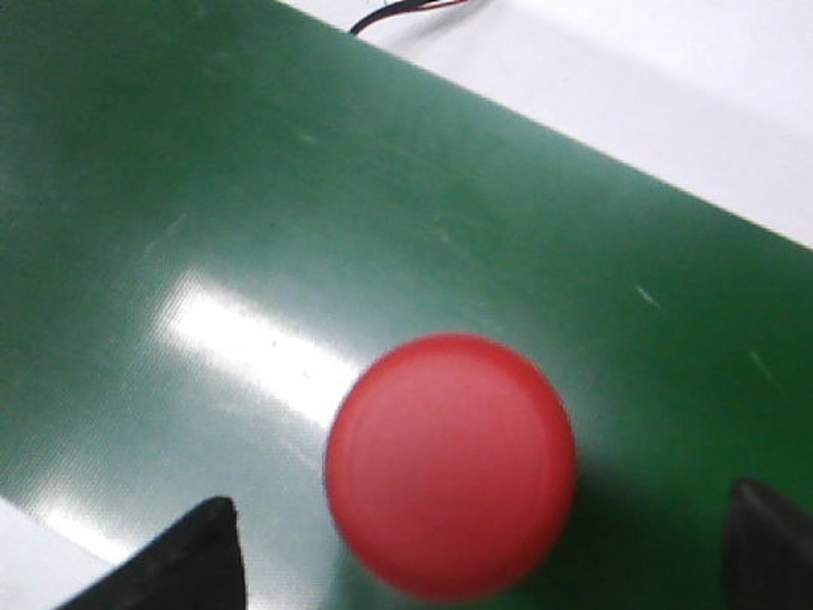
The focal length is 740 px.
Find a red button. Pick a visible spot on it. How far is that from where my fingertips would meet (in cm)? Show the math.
Where the fingertips would meet: at (491, 545), depth: about 11.7 cm
Red button: at (449, 463), depth: about 10.9 cm
Forward = object depth - fingertip depth = 10.9 - 11.7 = -0.8 cm
Right of the fingertips: about -0.6 cm
Down from the fingertips: about -1.4 cm
Straight-line distance = sqrt(forward^2 + right^2 + down^2) = sqrt((-0.8)^2 + (-0.6)^2 + (-1.4)^2) = 1.7 cm
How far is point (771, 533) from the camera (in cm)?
9.9
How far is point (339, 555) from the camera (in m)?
0.18
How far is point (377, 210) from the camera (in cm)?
19.9
